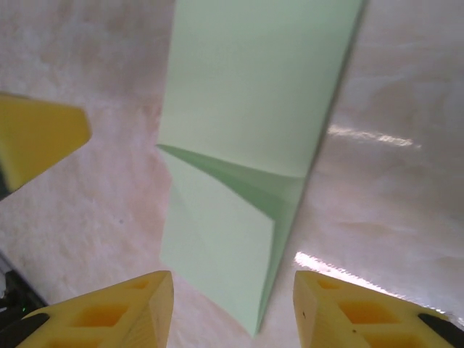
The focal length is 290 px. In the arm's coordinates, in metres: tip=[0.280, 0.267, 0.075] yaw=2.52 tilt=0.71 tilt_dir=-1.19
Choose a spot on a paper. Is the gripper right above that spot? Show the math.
Paper: at (255, 65)
Spot straight below the gripper: (307, 236)
Error right in the picture ~ -0.029 m
Error up in the picture ~ 0.089 m
Picture right, in the arm's axes = (cos(yaw), sin(yaw)) = (cos(2.52), sin(2.52)) = (-0.813, 0.582)
Picture up, in the arm's axes = (-sin(yaw), cos(yaw)) = (-0.582, -0.813)
Move = error right * picture right + error up * picture up = -0.029 * (-0.813, 0.582) + 0.089 * (-0.582, -0.813) = (-0.028, -0.089) m
New position = tip + move = (0.280, 0.267) + (-0.028, -0.089) = (0.252, 0.178) m
Length of the move = sqrt((-0.028)**2 + (-0.089)**2) = 0.093 m
Lined up (within 0.02 m)? 0.093 >= 0.02, so no
